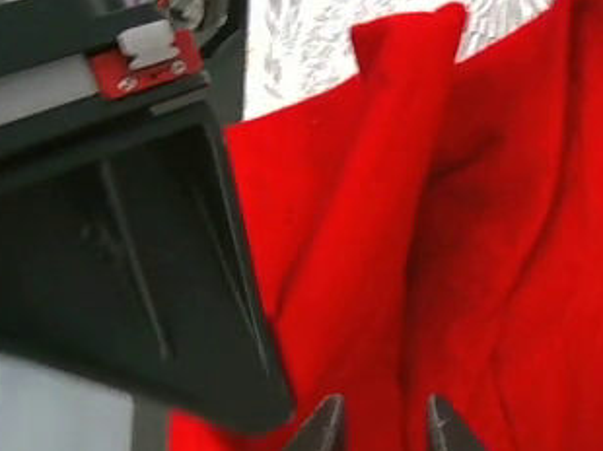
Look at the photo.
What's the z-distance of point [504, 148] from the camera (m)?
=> The depth is 0.232m.
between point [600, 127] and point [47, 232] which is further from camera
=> Point [600, 127] is deeper.
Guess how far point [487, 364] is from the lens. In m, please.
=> 0.223m or so.
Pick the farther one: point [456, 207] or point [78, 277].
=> My answer is point [456, 207].
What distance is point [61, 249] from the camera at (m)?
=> 0.156m.
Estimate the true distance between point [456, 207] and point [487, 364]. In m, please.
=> They're about 0.053m apart.
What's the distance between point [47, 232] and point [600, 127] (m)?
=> Approximately 0.145m.
